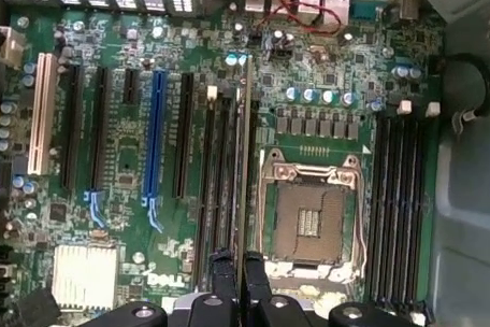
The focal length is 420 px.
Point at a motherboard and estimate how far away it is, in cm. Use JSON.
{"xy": [163, 141], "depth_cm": 30.8}
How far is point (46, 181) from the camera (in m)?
0.308
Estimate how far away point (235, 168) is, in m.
0.304
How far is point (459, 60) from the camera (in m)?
0.284
